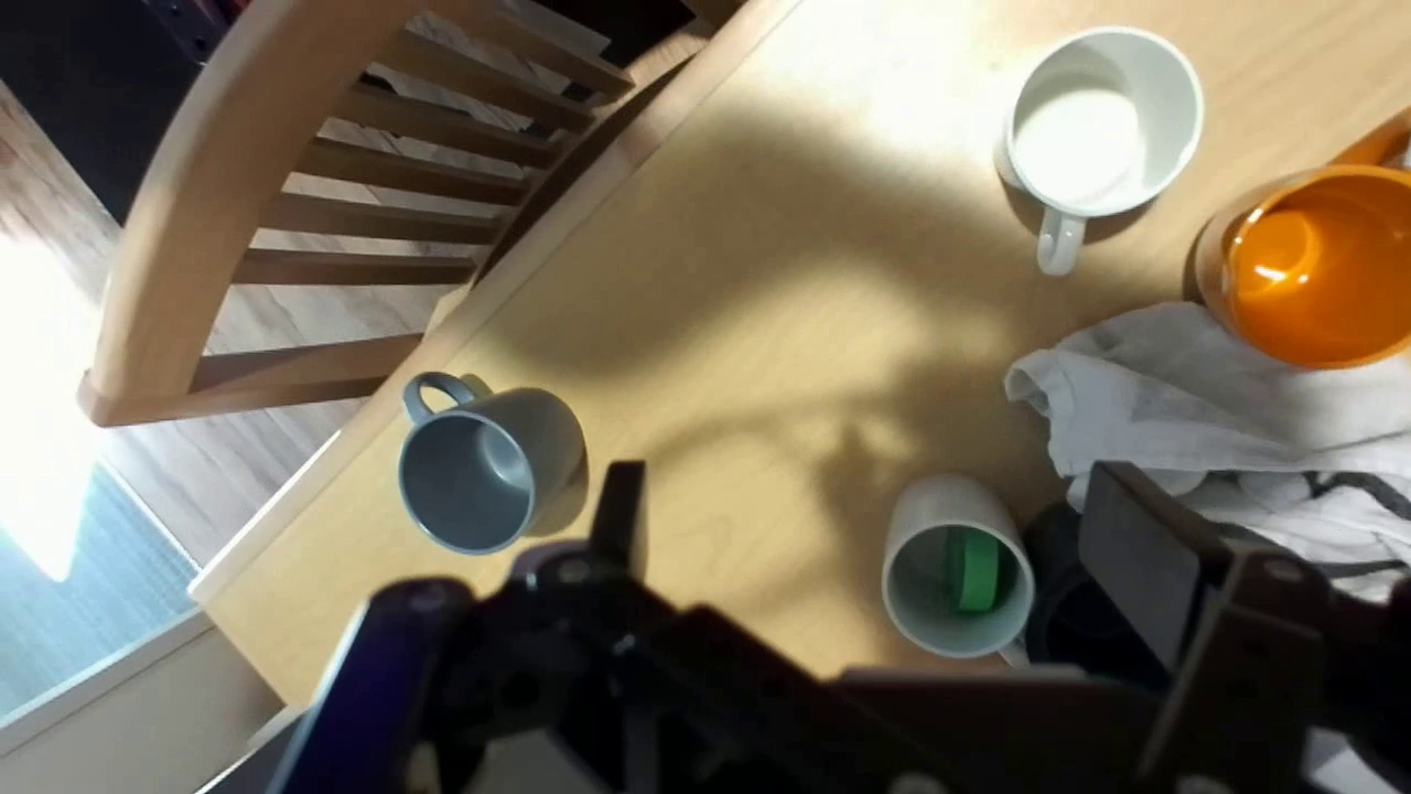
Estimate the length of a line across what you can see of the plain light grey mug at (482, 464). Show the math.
Physical size ≈ 11.5 cm
Edges: (399, 459), (581, 472)
Apparent size = √((581 - 399)² + (472 - 459)²) = 182 px
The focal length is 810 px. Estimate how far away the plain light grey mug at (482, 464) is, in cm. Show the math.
Depth = focal length · physical size / apparent size = 810 · 11.5 / 182 = 51.2 cm
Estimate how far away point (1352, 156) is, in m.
0.410
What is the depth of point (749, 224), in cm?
48.5
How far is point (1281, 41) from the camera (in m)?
0.407
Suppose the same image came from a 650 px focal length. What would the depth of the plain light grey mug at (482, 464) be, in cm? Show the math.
Depth = focal length · physical size / apparent size = 650 · 11.5 / 182 = 41.1 cm
